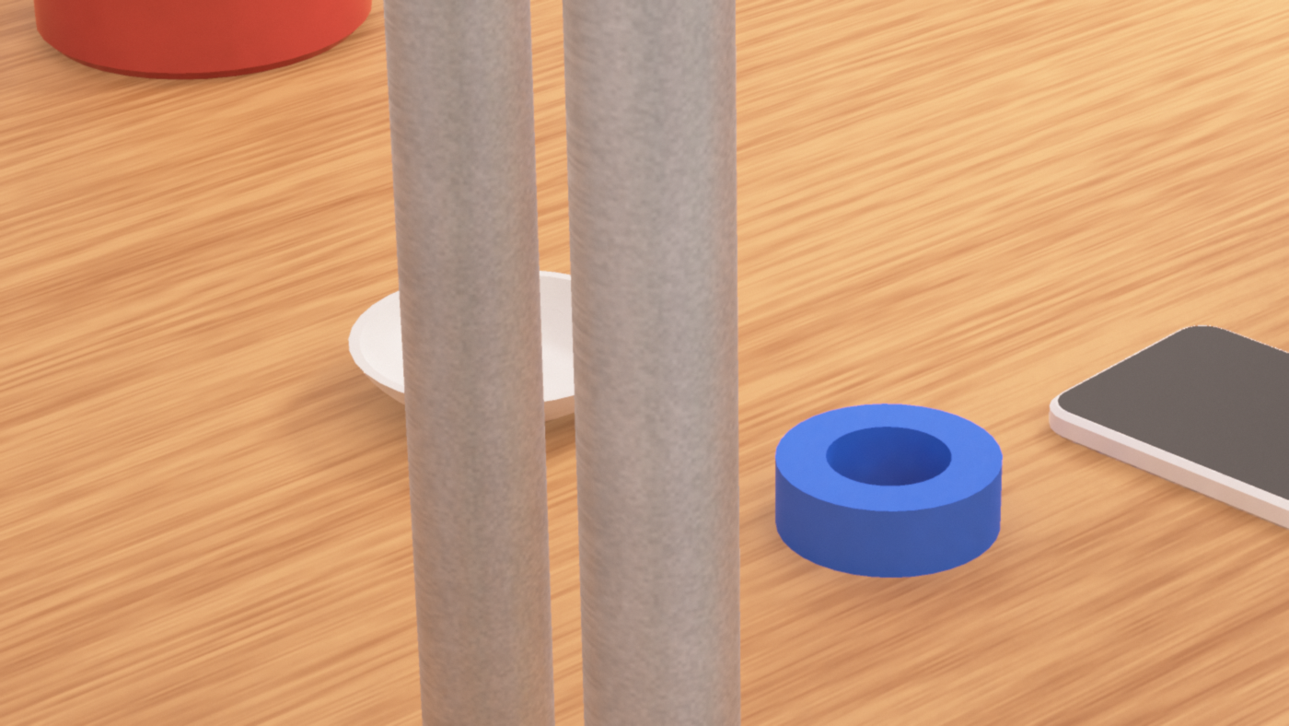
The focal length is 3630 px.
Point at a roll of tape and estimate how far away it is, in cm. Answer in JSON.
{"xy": [888, 490], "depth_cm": 90.6}
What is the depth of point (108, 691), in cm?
86.4
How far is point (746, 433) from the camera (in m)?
0.975
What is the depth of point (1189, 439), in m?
0.950
